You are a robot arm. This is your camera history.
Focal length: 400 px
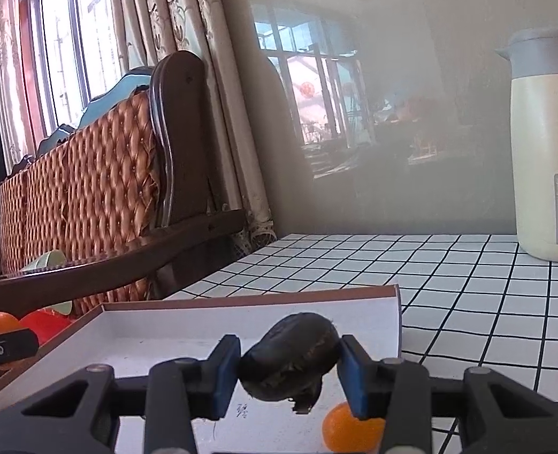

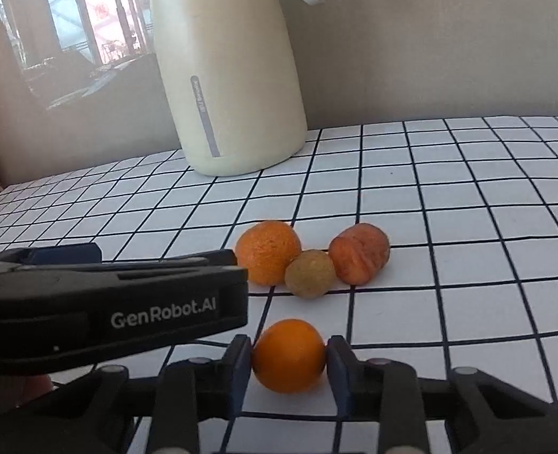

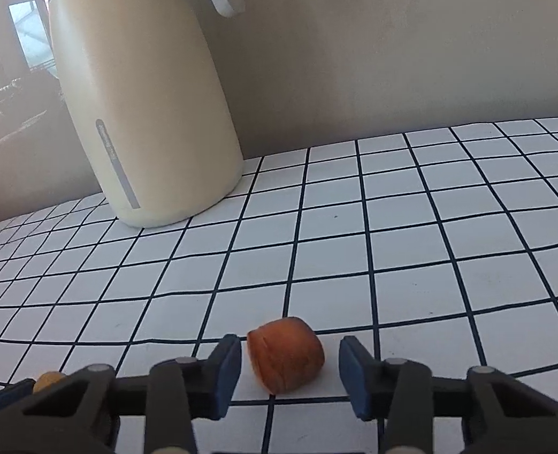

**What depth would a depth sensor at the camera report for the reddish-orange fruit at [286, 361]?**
Roughly 15.3 cm.

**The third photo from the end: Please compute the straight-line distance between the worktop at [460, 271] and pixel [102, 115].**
About 80.7 cm.

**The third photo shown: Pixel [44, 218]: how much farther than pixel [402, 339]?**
That's about 26.0 cm.

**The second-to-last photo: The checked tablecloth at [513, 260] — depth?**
Its depth is about 20.1 cm.

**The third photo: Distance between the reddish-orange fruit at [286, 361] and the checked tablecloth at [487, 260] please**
Roughly 12.5 cm in a straight line.

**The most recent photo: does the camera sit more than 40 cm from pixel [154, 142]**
No.

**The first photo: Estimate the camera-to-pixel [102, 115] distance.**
The depth is 84.2 cm.

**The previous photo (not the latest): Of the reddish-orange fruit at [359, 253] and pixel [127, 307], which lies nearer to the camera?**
Pixel [127, 307] is nearer the lens.

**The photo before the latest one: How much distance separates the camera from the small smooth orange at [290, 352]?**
Roughly 12.9 cm.

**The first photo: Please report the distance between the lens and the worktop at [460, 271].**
Around 42.4 cm.

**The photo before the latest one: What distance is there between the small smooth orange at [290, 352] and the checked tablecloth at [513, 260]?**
15.1 cm

